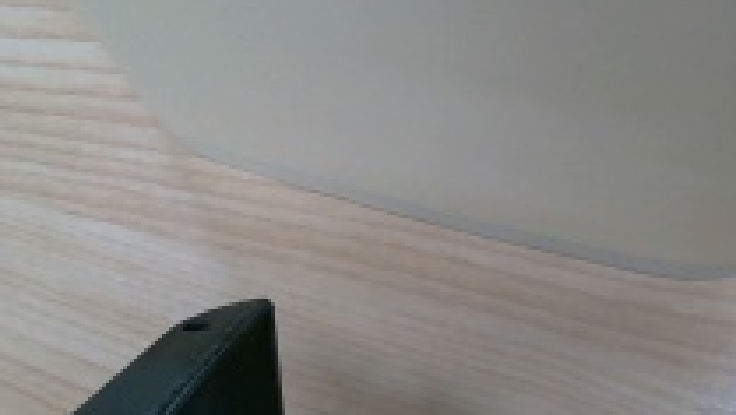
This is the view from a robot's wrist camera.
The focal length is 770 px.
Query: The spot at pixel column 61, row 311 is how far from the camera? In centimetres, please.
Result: Roughly 15.0 centimetres.
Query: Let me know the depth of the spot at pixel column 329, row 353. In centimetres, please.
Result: Roughly 13.2 centimetres.
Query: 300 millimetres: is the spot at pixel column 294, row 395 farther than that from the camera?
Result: No.
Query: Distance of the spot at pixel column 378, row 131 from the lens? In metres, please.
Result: Roughly 0.126 metres.
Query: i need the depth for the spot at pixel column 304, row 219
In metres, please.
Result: Roughly 0.150 metres.
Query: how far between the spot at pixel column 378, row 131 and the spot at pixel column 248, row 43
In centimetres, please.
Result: Roughly 2.3 centimetres.
